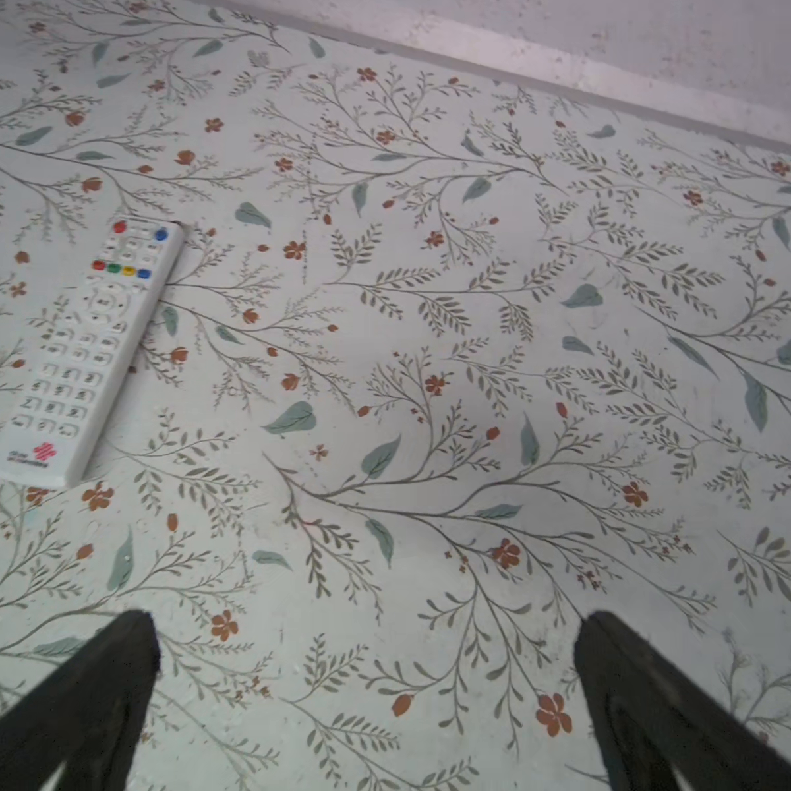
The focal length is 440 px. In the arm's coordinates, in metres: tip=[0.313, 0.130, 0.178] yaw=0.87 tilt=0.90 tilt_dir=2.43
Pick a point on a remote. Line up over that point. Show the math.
Remote: pixel (88, 350)
Where the gripper would land: (363, 614)
Error right in the picture ≈ -0.173 m
Error up in the picture ≈ 0.143 m
Picture right, in the arm's axes = (cos(yaw), sin(yaw)) = (cos(0.87), sin(0.87)) = (0.645, 0.764)
Picture up, in the arm's axes = (-sin(yaw), cos(yaw)) = (-0.764, 0.645)
Move = error right · picture right + error up · picture up = -0.173 · (0.645, 0.764) + 0.143 · (-0.764, 0.645) = (-0.221, -0.040) m
New position = tip + move = (0.313, 0.130) + (-0.221, -0.040) = (0.092, 0.090) m
Distance to move = √((-0.221)² + (-0.040)²) = 0.225 m
Lined up before moving (within 0.02 m)? 0.225 ≥ 0.02, so no
